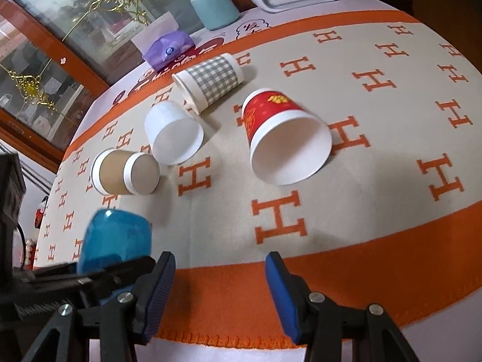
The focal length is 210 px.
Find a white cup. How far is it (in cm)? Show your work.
Location: (174, 132)
Opposite edges: (151, 152), (189, 114)
Apparent size = √((189 - 151)² + (152 - 114)²) = 54 px
True size ≈ 6.3 cm
Distance from the camera = focal length × true size / apparent size = 210 × 6.3 / 54 = 24.5 cm
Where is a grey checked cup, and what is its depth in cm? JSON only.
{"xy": [212, 81], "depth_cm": 25.2}
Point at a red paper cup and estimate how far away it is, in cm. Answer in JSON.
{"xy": [285, 138], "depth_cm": 16.1}
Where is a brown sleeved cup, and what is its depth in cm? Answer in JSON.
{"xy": [125, 171], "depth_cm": 23.8}
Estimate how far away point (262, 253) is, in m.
0.178
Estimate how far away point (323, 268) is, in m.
0.148
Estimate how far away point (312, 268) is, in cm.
15.3
